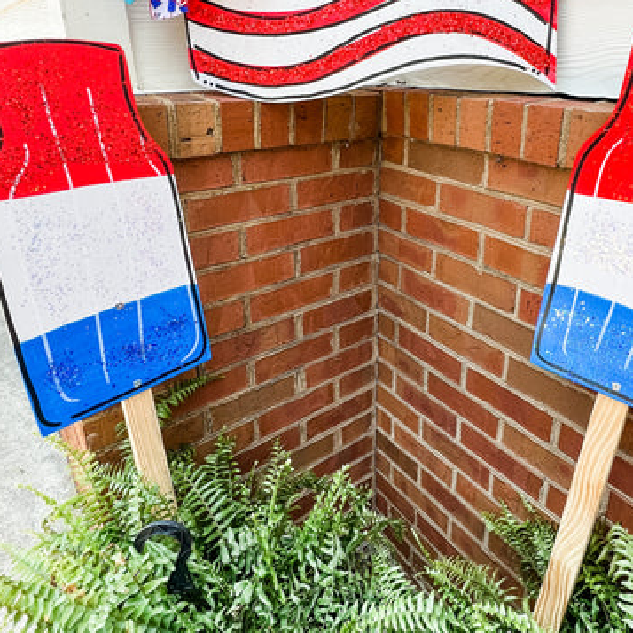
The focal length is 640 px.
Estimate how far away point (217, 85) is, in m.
0.84
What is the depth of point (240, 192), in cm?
92.1
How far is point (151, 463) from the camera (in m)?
0.76
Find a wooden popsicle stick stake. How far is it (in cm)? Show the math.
Location: (580, 509)
Edge pixels: (545, 628), (614, 399)
Apparent size = sqrt((614 - 545)^2 + (628 - 399)^2) = 239 px
Real size ≈ 26.6 cm
Distance = focal length * real size / apparent size = 640 * 26.6 / 239 = 71.2 cm
